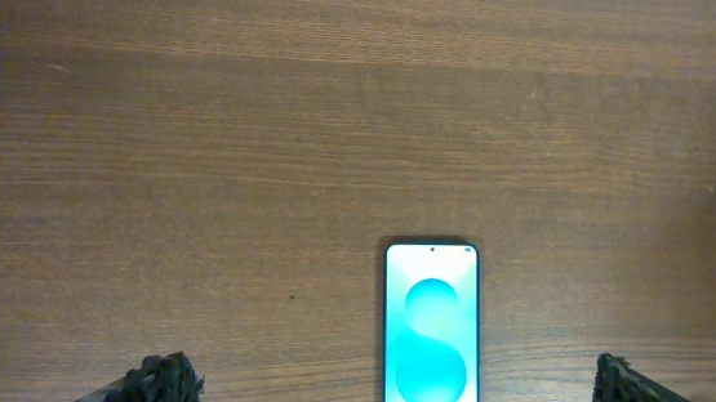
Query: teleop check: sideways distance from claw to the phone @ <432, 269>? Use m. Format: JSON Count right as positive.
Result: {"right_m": 0.023}
